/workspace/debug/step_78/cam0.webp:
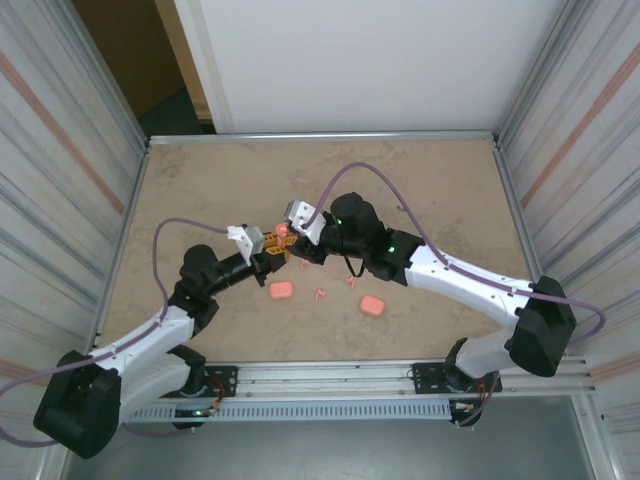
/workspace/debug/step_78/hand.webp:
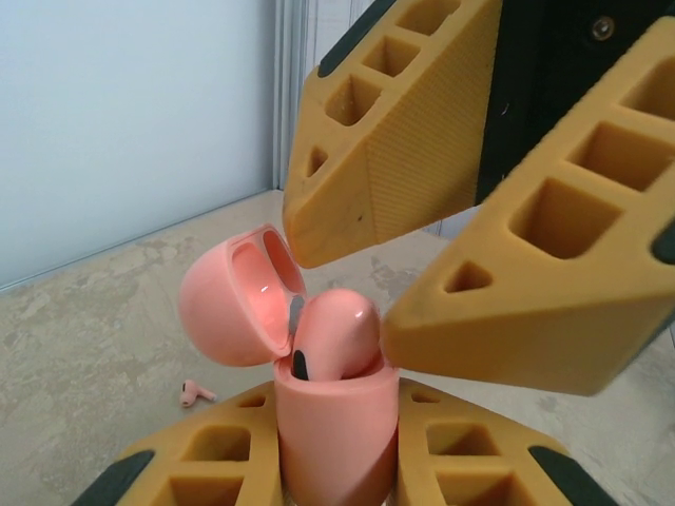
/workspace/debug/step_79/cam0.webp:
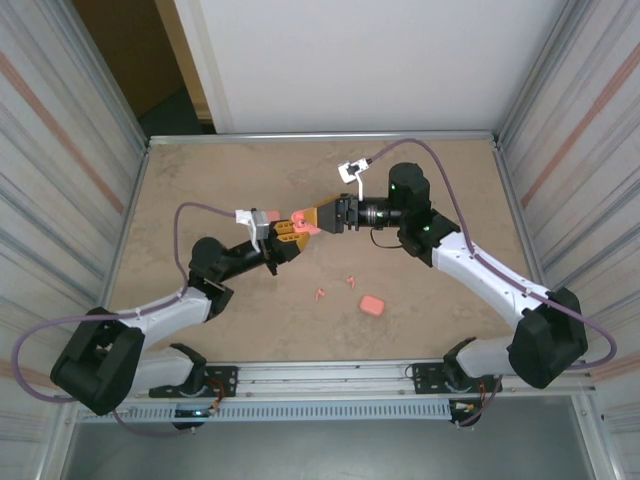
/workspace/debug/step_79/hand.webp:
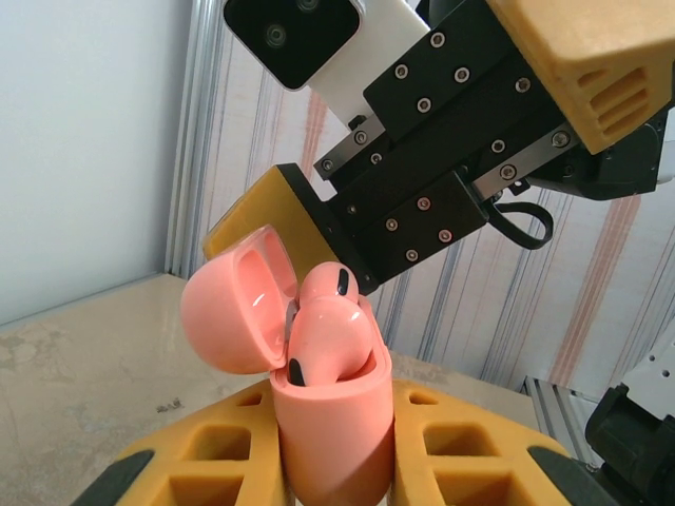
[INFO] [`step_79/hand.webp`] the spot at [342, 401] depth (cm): 6.2
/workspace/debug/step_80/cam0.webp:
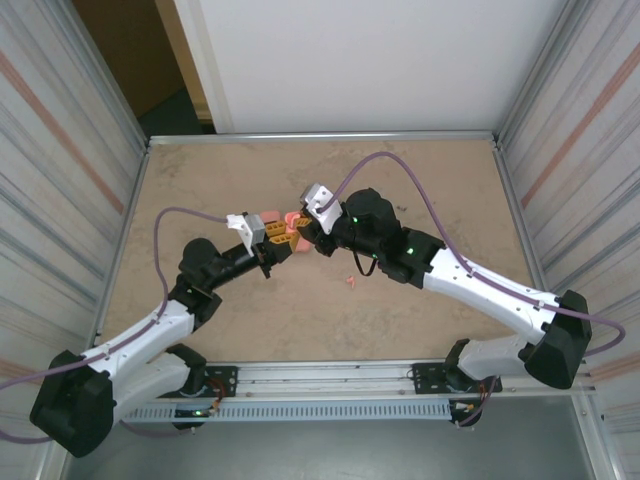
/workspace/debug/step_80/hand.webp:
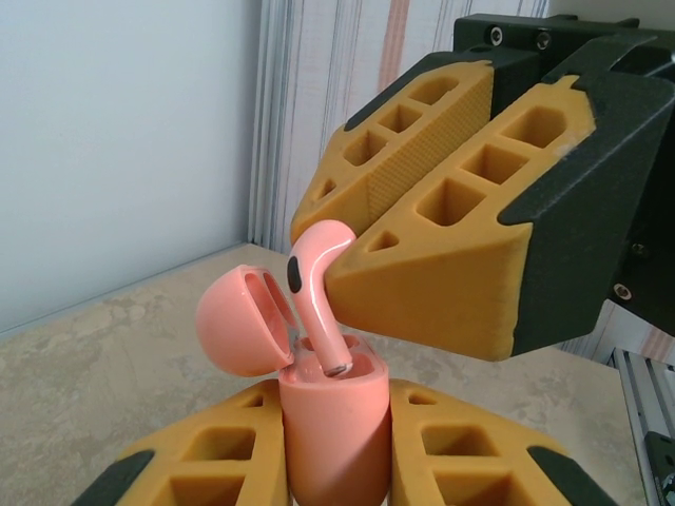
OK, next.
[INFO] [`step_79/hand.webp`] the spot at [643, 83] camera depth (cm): 8.3
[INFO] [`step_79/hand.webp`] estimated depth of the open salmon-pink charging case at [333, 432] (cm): 6.3
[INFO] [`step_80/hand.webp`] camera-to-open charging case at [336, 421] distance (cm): 6.9
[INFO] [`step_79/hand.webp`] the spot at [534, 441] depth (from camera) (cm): 6.3
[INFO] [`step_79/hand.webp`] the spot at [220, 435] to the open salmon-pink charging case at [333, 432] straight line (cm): 2.1
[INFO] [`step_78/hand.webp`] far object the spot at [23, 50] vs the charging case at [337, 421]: spot at [23, 50]
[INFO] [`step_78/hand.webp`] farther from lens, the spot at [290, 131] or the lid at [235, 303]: spot at [290, 131]
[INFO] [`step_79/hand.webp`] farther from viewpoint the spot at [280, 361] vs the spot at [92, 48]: spot at [92, 48]
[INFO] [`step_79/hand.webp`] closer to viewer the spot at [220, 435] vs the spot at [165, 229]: spot at [220, 435]
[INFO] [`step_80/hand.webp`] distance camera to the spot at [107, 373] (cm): 47.1
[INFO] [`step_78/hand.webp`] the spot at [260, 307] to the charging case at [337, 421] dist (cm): 2.5
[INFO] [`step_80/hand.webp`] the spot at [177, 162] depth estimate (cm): 78.3
